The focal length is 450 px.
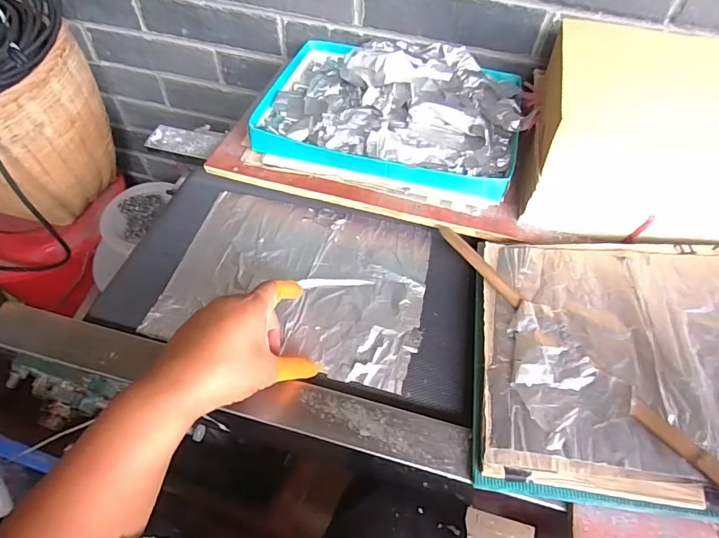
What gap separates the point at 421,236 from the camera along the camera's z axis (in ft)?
1.649

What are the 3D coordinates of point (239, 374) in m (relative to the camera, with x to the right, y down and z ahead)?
(-0.088, 0.077, 0.329)

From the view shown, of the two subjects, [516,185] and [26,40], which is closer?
[516,185]

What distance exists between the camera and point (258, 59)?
0.697m

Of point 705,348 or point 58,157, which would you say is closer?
point 705,348

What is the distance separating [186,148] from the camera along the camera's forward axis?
0.565 m

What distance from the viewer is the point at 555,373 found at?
352 mm

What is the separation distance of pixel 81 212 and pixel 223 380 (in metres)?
0.721

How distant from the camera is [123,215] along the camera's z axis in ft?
2.558

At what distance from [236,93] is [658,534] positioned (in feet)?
2.546

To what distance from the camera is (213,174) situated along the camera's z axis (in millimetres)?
527

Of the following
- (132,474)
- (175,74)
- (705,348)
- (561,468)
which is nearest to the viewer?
(132,474)

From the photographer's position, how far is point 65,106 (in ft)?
2.207

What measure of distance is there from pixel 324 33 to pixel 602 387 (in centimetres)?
56.8

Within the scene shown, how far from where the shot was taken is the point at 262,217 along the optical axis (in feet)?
1.682

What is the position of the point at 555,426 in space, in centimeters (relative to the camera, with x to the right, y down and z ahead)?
(14.4, 11.5, 32.9)

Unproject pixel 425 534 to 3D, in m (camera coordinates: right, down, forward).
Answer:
(0.061, 0.248, 0.420)

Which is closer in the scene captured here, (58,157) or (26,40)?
(26,40)

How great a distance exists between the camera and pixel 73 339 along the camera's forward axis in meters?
0.401

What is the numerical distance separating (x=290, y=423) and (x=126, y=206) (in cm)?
58.9

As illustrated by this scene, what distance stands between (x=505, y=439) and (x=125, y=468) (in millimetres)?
256

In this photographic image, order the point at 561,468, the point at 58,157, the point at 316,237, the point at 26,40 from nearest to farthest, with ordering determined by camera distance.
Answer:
1. the point at 561,468
2. the point at 316,237
3. the point at 26,40
4. the point at 58,157
